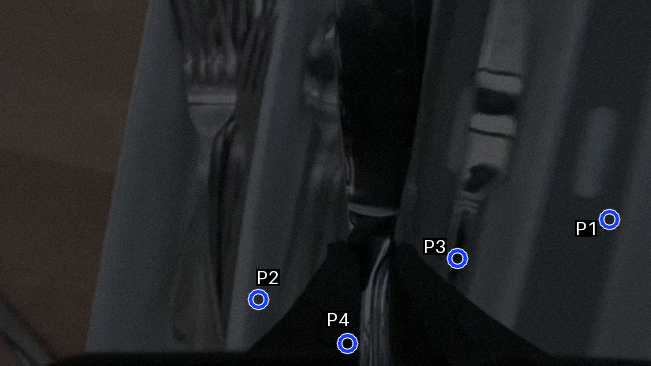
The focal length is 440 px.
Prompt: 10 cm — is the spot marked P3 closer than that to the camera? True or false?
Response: False.

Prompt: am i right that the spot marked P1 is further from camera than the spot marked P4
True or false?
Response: True.

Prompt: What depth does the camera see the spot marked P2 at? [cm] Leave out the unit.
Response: 21.8

